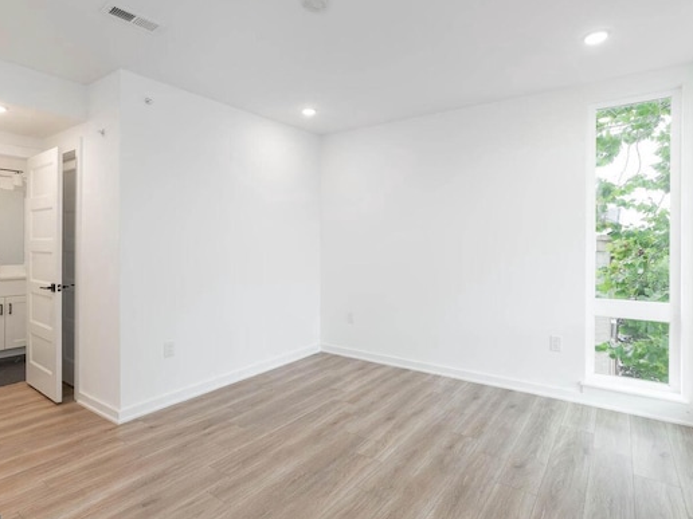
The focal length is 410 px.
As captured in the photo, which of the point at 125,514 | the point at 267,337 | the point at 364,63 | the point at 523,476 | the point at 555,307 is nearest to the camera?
the point at 125,514

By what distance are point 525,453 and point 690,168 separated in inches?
93.3

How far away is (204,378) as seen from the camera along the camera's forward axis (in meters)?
3.62

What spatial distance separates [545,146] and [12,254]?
6.06 meters

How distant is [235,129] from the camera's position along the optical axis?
3.90 meters

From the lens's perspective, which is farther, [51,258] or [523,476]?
[51,258]

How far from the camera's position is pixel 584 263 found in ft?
11.1

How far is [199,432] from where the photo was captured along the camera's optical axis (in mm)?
2821

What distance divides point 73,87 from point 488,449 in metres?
4.09

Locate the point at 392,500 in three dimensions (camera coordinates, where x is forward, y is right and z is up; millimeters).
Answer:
(2098, 238, -1249)

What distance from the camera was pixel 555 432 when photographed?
289 cm

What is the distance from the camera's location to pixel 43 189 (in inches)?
136

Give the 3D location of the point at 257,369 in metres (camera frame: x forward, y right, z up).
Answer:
(4.11, -0.91, -1.12)

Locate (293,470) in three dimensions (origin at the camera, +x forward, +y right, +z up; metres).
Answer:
(2.37, -0.31, -1.24)

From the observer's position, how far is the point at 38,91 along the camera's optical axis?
2983 mm

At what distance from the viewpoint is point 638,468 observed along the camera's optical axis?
7.96ft

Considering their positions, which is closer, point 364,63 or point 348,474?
point 348,474

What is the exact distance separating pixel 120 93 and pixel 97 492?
2.66 metres

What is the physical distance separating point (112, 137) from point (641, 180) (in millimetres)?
4135

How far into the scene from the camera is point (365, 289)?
15.2ft

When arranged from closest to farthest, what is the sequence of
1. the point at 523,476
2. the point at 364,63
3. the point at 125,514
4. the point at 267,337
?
the point at 125,514 < the point at 523,476 < the point at 364,63 < the point at 267,337

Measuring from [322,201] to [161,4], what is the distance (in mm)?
2955

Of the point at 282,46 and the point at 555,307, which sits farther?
the point at 555,307
